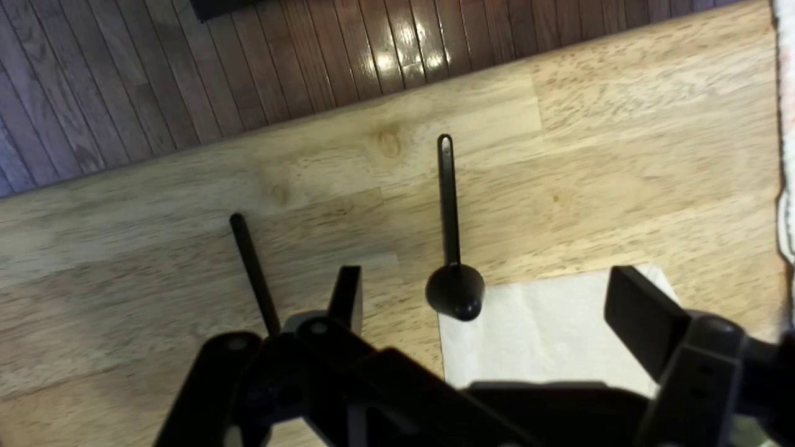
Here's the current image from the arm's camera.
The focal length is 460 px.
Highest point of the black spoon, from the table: 1.4 inches
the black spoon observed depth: 10.1 inches
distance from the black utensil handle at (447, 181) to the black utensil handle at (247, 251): 4.8 inches
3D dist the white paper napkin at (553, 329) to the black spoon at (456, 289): 3.5 inches
